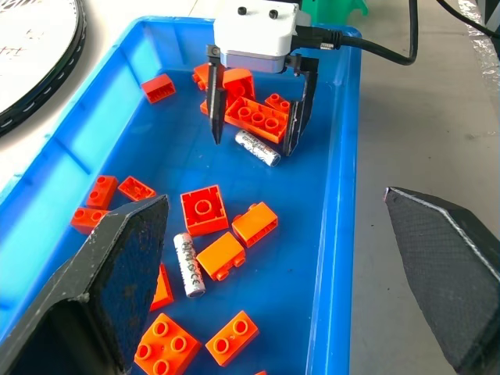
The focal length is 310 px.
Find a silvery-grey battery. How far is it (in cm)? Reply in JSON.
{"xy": [183, 241], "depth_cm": 22.0}
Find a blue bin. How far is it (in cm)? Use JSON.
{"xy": [292, 285], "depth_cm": 20.9}
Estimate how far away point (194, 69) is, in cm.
31.8
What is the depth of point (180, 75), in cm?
33.8
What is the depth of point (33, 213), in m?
0.220
